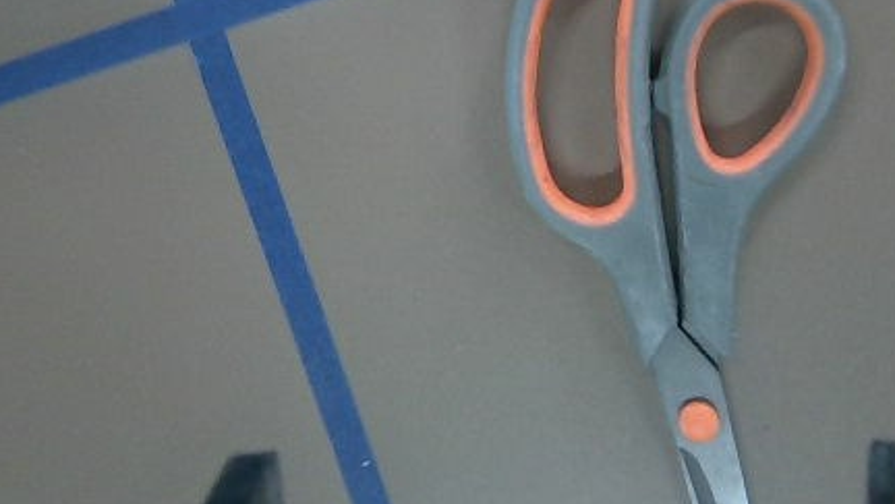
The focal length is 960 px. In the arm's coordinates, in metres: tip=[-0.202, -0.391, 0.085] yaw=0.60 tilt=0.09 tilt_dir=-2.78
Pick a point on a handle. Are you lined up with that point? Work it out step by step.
Handle: at (620, 231)
Where the gripper would land: (578, 325)
Error right in the picture ≈ 0.010 m
Error up in the picture ≈ 0.027 m
Picture right, in the arm's axes = (cos(yaw), sin(yaw)) = (cos(0.60), sin(0.60)) = (0.825, 0.565)
Picture up, in the arm's axes = (-sin(yaw), cos(yaw)) = (-0.565, 0.825)
Move = error right × picture right + error up × picture up = 0.010 × (0.825, 0.565) + 0.027 × (-0.565, 0.825) = (-0.007, 0.028) m
New position = tip + move = (-0.202, -0.391) + (-0.007, 0.028) = (-0.209, -0.363) m
Distance to move = √((-0.007)² + 0.028²) = 0.029 m
Lined up (within 0.02 m)? 0.029 ≥ 0.02, so no
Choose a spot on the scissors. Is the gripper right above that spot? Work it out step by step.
Scissors: at (680, 308)
Where the gripper would land: (578, 325)
Error right in the picture ≈ 0.025 m
Error up in the picture ≈ 0.006 m
Picture right, in the arm's axes = (cos(yaw), sin(yaw)) = (cos(0.60), sin(0.60)) = (0.825, 0.565)
Picture up, in the arm's axes = (-sin(yaw), cos(yaw)) = (-0.565, 0.825)
Move = error right × picture right + error up × picture up = 0.025 × (0.825, 0.565) + 0.006 × (-0.565, 0.825) = (0.017, 0.019) m
New position = tip + move = (-0.202, -0.391) + (0.017, 0.019) = (-0.185, -0.372) m
Distance to move = √(0.017² + 0.019²) = 0.025 m
Lined up (within 0.02 m)? 0.025 ≥ 0.02, so no
